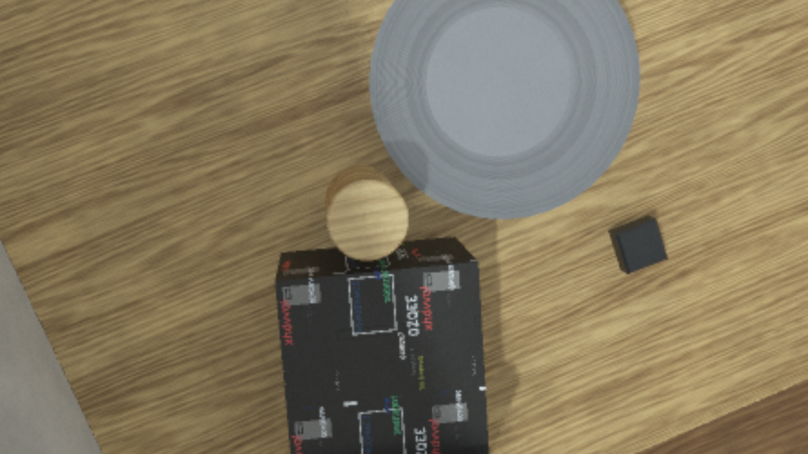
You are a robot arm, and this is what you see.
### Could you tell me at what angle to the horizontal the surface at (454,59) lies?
0°

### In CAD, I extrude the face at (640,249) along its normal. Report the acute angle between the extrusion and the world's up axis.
0°

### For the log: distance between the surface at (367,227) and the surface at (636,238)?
160 mm

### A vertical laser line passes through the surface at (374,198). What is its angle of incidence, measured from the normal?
0°

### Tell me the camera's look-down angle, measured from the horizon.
77°

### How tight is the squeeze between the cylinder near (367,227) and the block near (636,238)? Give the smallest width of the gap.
122 mm

